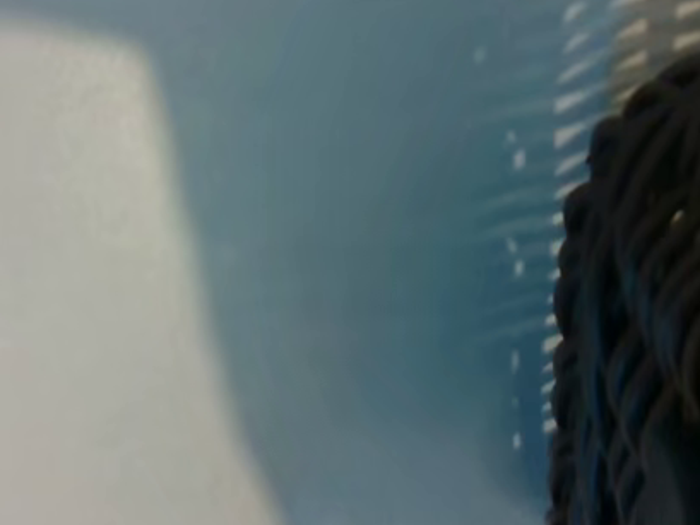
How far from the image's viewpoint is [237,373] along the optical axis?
7.70 inches

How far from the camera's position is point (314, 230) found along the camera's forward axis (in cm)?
17.9

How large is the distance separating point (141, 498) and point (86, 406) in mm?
34

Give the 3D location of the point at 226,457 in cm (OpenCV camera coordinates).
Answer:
(-2.8, 4.5, 21.1)

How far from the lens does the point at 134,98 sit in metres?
0.15

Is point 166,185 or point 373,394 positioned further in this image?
point 373,394

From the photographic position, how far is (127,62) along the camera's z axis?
0.472ft

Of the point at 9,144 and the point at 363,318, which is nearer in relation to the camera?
the point at 9,144

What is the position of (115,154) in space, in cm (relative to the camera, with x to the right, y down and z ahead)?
(-4.1, -1.9, 15.4)

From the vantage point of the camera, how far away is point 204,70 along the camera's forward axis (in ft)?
0.49

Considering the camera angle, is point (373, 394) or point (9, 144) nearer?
point (9, 144)

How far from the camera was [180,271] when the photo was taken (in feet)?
0.57

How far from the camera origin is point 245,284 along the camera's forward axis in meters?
0.18

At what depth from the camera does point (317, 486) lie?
9.03 inches

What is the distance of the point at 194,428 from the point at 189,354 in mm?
22

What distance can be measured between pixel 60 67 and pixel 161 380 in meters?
0.07

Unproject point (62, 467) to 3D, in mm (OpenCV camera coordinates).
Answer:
(-60, 43, 194)

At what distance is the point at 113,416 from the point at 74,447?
0.01m

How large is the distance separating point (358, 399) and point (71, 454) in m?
0.07

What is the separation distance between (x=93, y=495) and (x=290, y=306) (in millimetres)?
62

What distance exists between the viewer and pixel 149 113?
15.1cm
